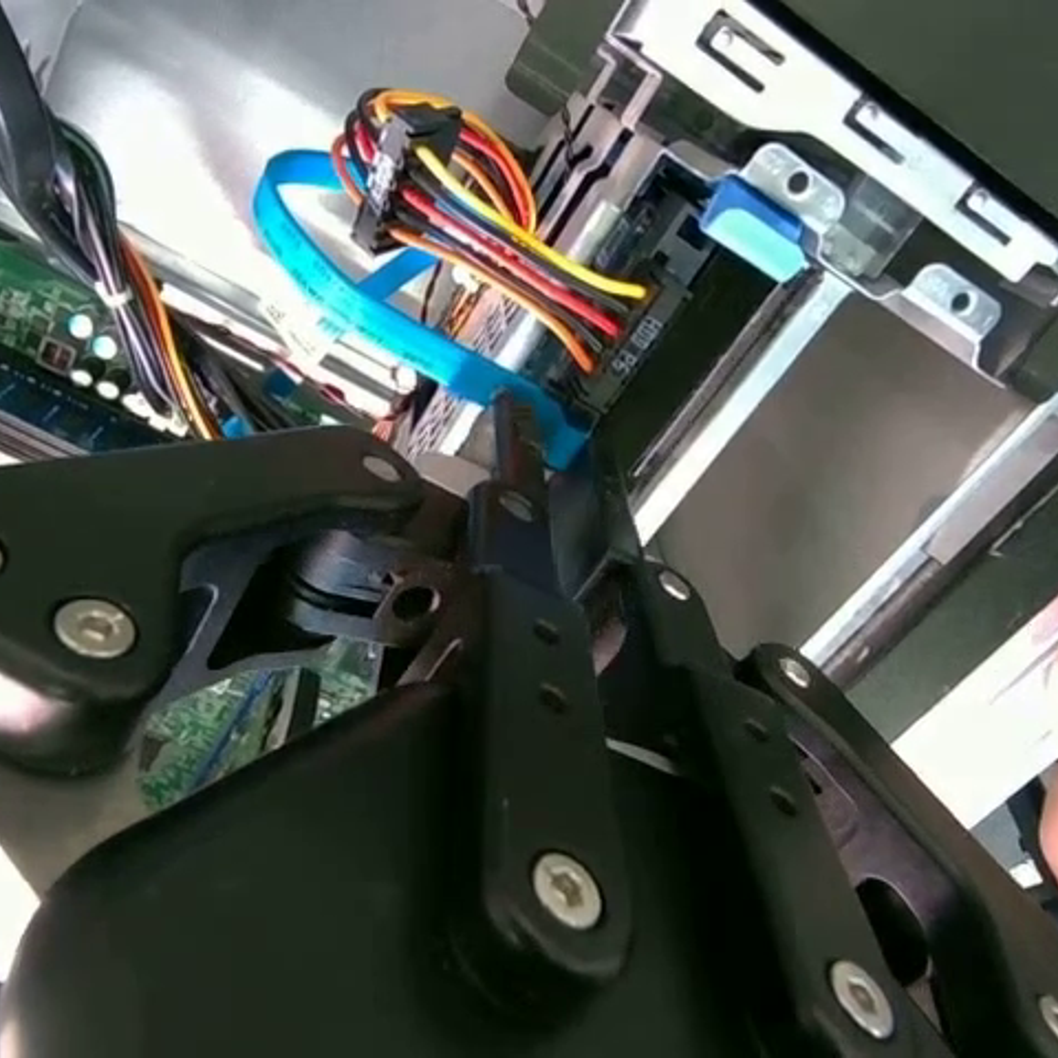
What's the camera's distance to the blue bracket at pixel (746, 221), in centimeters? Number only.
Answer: 13
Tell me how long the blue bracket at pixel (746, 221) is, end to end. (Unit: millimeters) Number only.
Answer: 18
